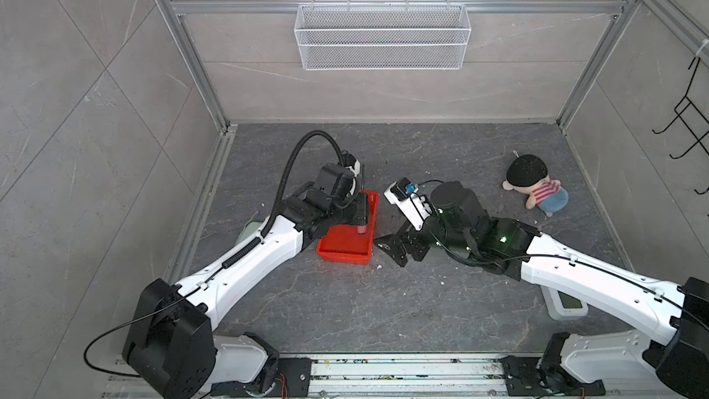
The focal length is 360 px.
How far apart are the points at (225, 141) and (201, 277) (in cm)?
84.0
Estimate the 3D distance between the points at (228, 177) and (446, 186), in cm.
75.4
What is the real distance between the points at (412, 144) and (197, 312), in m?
0.854
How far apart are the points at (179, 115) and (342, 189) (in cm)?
64.4
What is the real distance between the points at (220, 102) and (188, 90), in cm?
14.7
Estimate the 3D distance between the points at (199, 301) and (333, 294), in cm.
47.6
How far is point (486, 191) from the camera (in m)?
1.063
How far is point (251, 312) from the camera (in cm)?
84.3
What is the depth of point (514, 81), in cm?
115.6
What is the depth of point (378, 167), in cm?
111.4
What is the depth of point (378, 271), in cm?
90.0
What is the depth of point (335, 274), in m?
0.896
